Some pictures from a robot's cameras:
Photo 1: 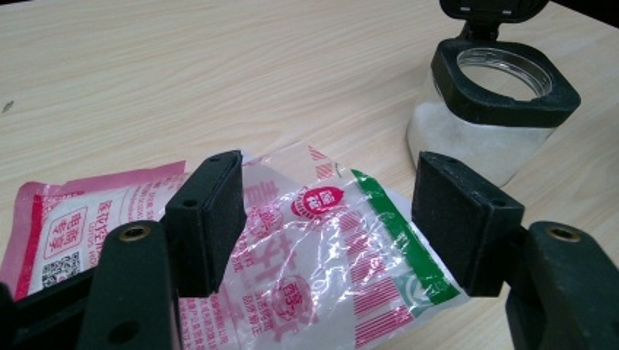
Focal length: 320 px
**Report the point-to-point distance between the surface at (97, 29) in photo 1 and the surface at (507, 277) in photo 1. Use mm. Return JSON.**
{"value_mm": 446}

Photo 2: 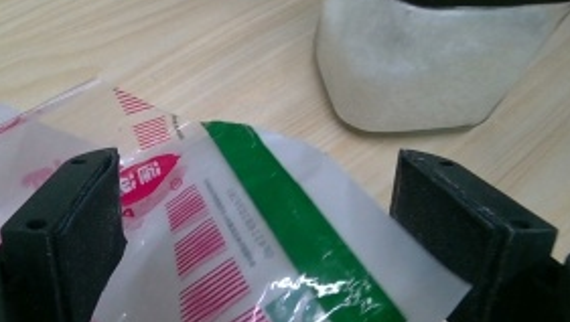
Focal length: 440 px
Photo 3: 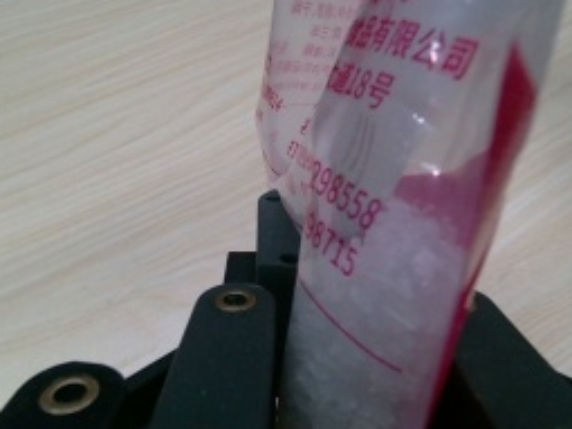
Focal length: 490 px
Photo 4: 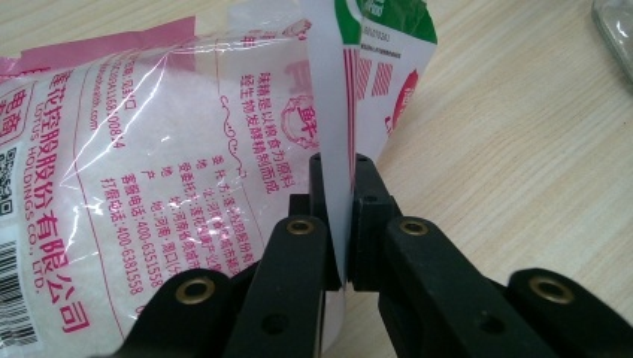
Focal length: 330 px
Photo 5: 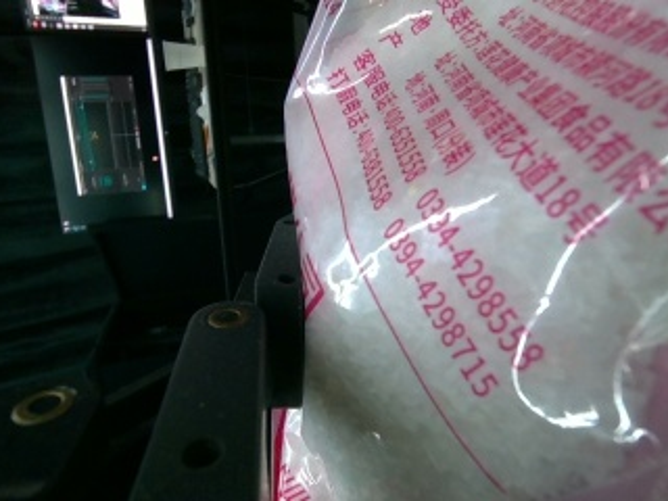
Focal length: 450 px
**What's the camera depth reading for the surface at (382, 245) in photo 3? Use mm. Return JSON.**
{"value_mm": 57}

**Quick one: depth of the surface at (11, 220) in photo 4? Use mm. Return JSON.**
{"value_mm": 92}

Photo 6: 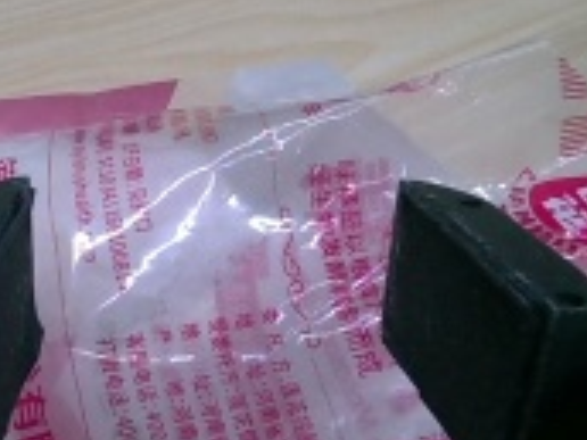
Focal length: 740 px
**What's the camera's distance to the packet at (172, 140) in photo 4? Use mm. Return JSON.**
{"value_mm": 92}

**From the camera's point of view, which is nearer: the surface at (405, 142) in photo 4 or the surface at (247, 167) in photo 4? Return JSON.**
{"value": "surface at (247, 167) in photo 4"}

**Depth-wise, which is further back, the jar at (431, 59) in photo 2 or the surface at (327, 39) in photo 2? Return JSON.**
{"value": "surface at (327, 39) in photo 2"}

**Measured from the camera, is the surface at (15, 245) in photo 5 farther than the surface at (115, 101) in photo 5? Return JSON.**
{"value": true}

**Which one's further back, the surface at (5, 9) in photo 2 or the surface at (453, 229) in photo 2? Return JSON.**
{"value": "surface at (5, 9) in photo 2"}

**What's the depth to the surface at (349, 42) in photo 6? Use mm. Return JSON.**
{"value_mm": 248}

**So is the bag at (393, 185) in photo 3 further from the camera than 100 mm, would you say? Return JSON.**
{"value": false}

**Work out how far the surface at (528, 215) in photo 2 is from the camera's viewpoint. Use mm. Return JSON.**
{"value_mm": 80}

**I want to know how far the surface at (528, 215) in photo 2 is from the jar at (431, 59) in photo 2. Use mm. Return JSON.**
{"value_mm": 97}

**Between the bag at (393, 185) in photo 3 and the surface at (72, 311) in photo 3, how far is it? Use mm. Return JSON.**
{"value_mm": 185}

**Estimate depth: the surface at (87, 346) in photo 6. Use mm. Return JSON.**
{"value_mm": 130}

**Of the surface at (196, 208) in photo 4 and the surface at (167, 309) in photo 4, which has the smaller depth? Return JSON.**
{"value": "surface at (167, 309) in photo 4"}

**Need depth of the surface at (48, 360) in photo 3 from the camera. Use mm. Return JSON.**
{"value_mm": 189}

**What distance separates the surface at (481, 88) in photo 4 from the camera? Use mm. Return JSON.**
{"value_mm": 152}

